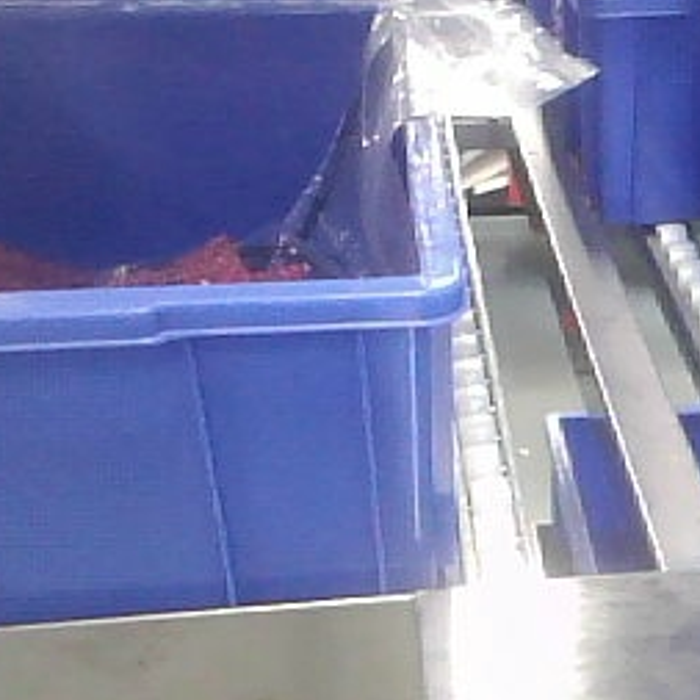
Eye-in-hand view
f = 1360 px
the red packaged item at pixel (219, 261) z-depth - 82.2 cm
